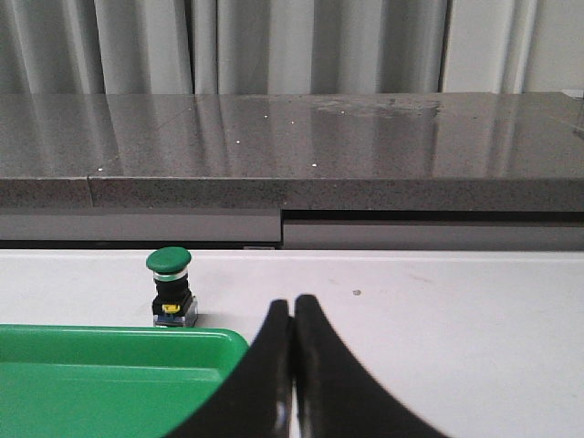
Query: From the middle of the image, which direction, right or left, should a sideways sweep go so that it meets the green tray at 100,382 on its way to the border?
Result: left
Query: If you covered the right half of this photo with your hand, would most of the green button at 171,259 still be visible?
Result: yes
